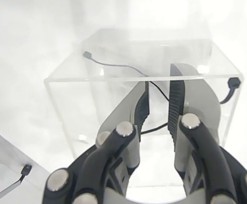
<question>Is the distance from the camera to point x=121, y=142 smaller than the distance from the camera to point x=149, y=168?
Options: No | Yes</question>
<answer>Yes</answer>
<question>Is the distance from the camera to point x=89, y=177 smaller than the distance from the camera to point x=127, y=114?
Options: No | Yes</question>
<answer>Yes</answer>
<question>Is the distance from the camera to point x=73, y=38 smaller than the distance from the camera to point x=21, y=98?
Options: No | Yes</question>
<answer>Yes</answer>
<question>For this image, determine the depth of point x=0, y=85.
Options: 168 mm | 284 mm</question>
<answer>168 mm</answer>
